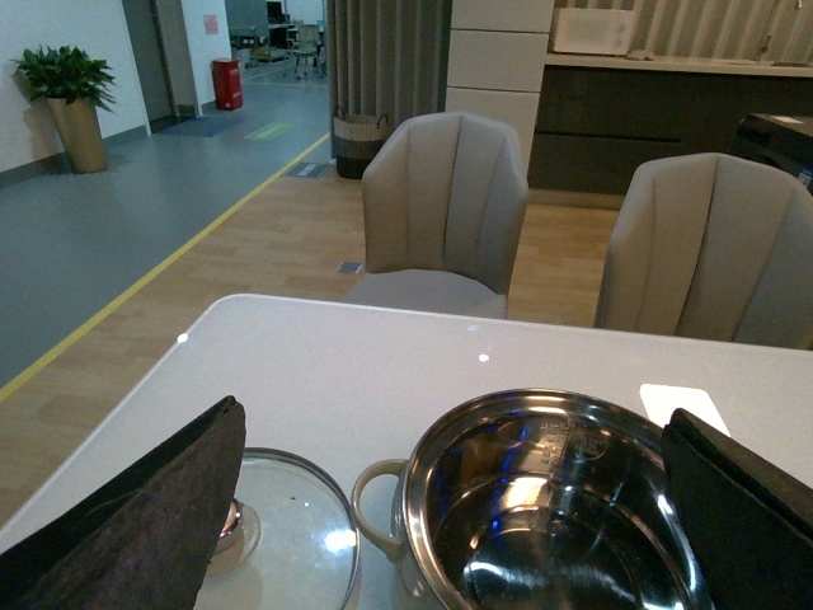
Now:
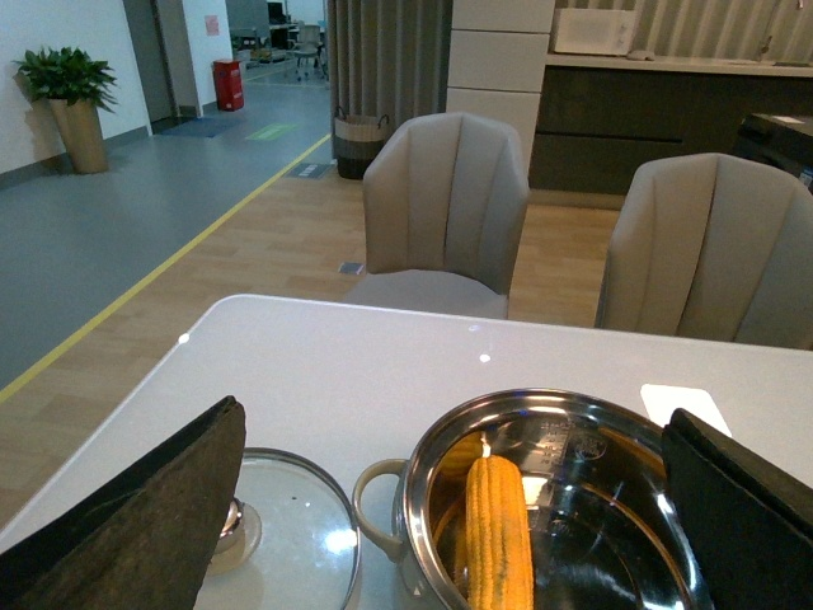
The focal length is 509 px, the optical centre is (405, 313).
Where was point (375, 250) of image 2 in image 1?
[374, 250]
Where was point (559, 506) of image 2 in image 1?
[559, 506]
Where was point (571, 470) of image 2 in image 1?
[570, 471]
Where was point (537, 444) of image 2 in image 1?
[537, 444]
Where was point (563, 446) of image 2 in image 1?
[562, 446]
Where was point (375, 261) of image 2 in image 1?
[374, 260]
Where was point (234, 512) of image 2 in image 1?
[233, 513]
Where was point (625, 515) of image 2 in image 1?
[625, 515]
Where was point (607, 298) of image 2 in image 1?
[607, 297]
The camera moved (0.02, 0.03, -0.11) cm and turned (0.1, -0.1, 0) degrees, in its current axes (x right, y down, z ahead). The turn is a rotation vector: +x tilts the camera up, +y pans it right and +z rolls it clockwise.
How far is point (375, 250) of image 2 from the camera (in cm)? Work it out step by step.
In image 1: (374, 250)
Lens distortion: small
With the camera's turn undone = (374, 250) rotated by (-0.1, 0.1, 0) degrees = (375, 251)
Shift in y = 251 - 250 = 1 px, too small to triangulate
Depth ~ 154.9 cm
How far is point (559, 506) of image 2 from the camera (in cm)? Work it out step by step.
In image 1: (559, 506)
Lens distortion: small
With the camera's turn undone = (559, 506) rotated by (-0.1, 0.1, 0) degrees = (560, 507)
Shift in x = 560 - 559 = 1 px, too small to triangulate
Depth ~ 43.8 cm
